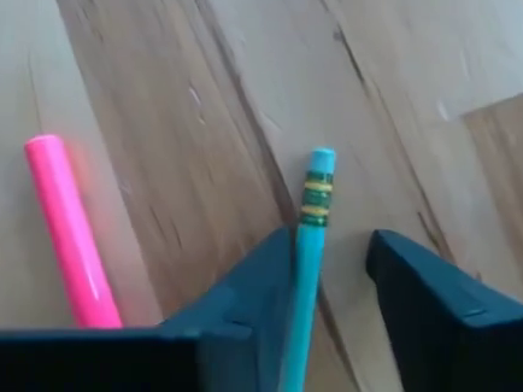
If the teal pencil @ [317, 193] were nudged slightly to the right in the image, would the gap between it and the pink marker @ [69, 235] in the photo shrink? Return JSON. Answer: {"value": "no"}
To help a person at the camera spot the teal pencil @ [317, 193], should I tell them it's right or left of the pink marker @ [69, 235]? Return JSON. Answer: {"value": "right"}
